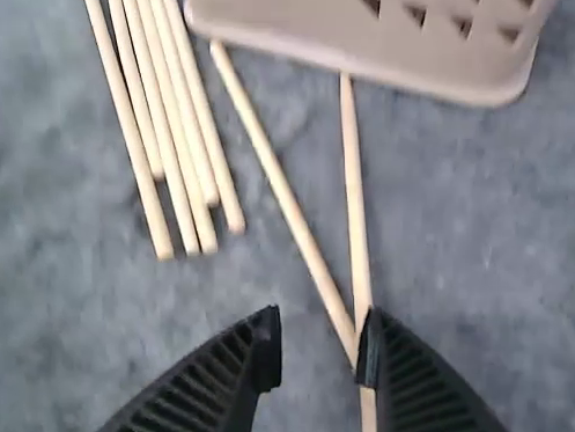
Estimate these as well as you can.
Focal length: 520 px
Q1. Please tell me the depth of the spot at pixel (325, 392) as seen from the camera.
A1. 16.1 cm

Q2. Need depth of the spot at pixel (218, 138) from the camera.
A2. 20.7 cm

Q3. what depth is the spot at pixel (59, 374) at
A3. 17.3 cm

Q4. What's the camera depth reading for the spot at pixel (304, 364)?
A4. 16.6 cm

